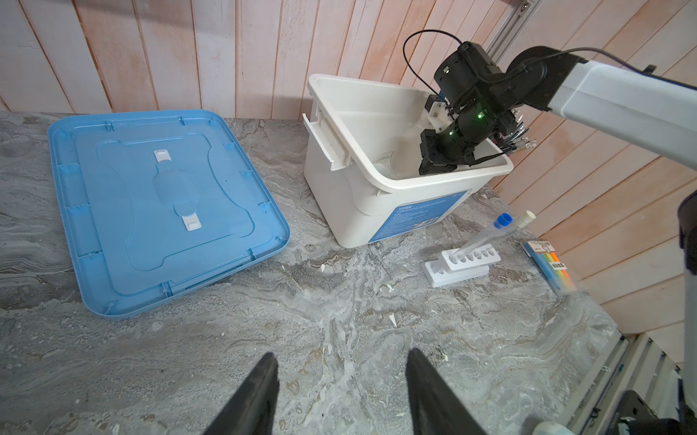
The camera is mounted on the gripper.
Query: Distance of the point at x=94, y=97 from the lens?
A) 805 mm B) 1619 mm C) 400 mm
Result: C
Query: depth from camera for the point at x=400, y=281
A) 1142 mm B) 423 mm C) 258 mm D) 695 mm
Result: B
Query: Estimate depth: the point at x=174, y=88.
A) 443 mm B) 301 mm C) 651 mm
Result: A
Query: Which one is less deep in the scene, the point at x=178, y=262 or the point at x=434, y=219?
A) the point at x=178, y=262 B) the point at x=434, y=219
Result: A
